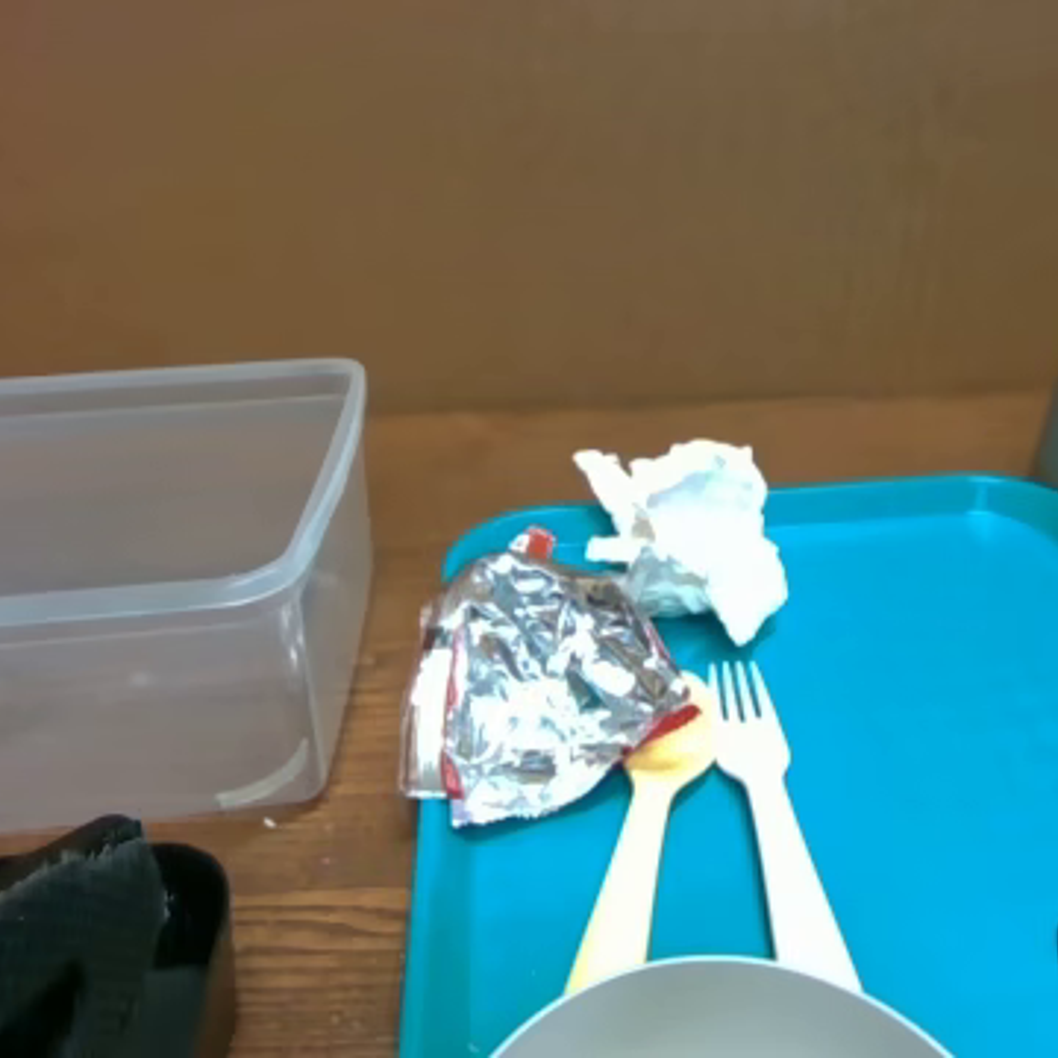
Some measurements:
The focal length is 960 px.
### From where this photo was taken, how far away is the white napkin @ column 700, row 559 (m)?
0.372 metres

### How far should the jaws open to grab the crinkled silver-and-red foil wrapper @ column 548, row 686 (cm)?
9.7 centimetres

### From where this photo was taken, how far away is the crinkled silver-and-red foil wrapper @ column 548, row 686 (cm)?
31.5 centimetres

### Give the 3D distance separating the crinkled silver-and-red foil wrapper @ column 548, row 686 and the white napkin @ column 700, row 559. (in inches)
3.5 inches

